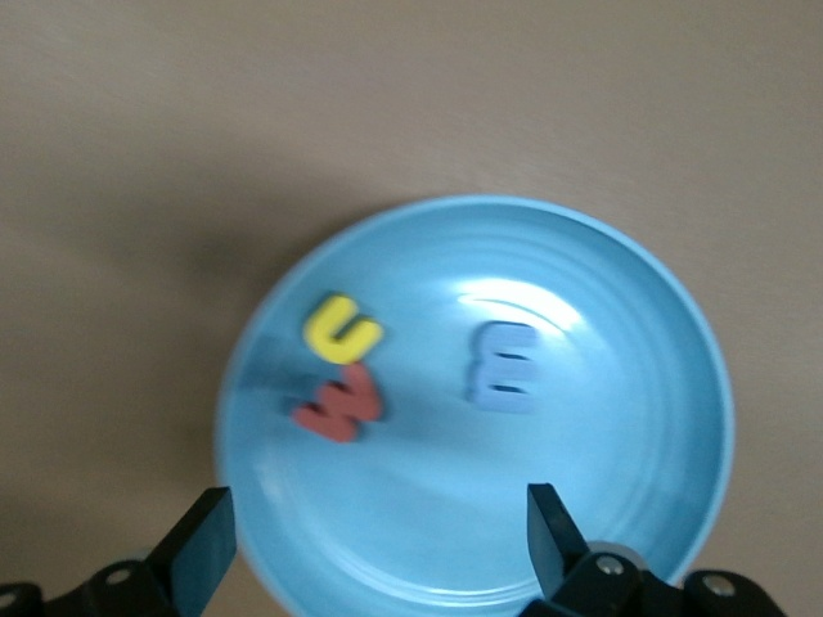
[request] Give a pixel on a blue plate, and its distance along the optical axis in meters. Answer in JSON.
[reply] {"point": [617, 386], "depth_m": 0.207}
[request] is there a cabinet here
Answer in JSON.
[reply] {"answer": false}
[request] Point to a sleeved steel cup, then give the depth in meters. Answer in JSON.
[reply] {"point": null, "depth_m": null}
